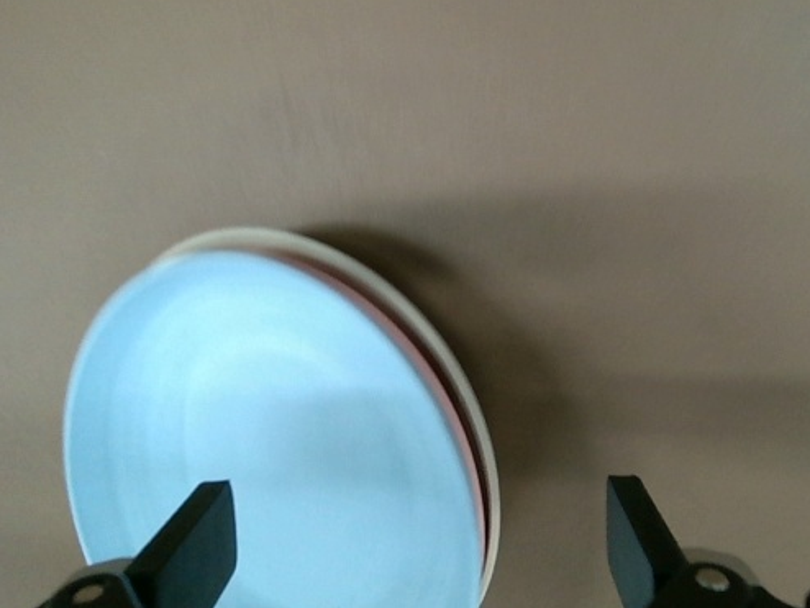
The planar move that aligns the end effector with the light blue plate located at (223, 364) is 0.087 m left and 0.005 m up.
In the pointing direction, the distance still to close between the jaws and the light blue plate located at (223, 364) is 0.098 m.
